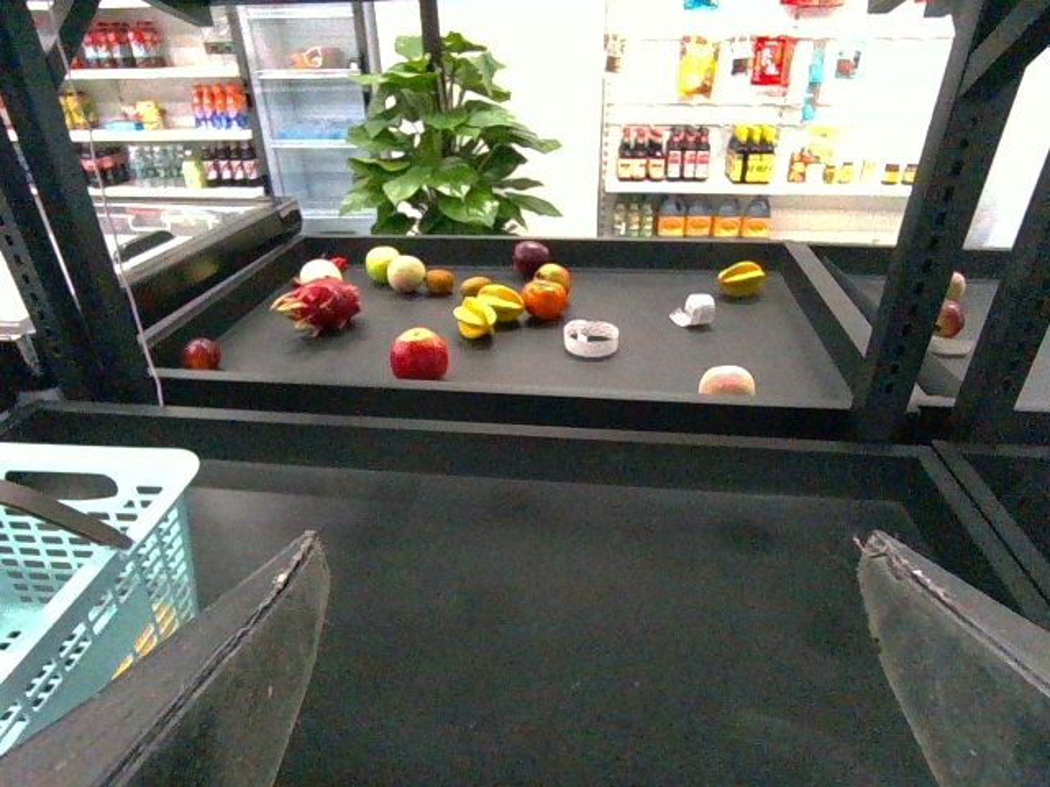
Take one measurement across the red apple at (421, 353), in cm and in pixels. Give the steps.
True size ≈ 8.8 cm
Edges: (391, 353), (447, 353)
Size in pixels = 447 − 391 = 56 px
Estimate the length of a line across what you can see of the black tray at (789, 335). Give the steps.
True size ≈ 117.6 cm
Edges: (175, 312), (857, 343)
Size in pixels = √((857 − 175)² + (343 − 312)²) = 683 px
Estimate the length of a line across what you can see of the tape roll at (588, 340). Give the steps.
True size ≈ 9.3 cm
Edges: (565, 338), (617, 338)
Size in pixels = 617 − 565 = 52 px
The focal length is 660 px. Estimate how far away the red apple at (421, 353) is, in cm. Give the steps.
Depth = focal length × true size / size in pixels = 660 × 8.8 / 56 = 103.7 cm
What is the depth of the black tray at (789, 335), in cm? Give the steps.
Depth = focal length × true size / size in pixels = 660 × 117.6 / 683 = 113.6 cm
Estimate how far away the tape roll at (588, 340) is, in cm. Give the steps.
Depth = focal length × true size / size in pixels = 660 × 9.3 / 52 = 118.0 cm
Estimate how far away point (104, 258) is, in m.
0.833
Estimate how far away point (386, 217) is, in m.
2.358
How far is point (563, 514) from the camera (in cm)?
77.5
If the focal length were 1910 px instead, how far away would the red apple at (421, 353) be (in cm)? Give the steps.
Depth = focal length × true size / size in pixels = 1910 × 8.8 / 56 = 300.1 cm
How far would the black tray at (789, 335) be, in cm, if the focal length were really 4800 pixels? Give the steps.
Depth = focal length × true size / size in pixels = 4800 × 117.6 / 683 = 826.5 cm
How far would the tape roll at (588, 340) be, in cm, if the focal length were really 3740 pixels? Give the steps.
Depth = focal length × true size / size in pixels = 3740 × 9.3 / 52 = 668.9 cm
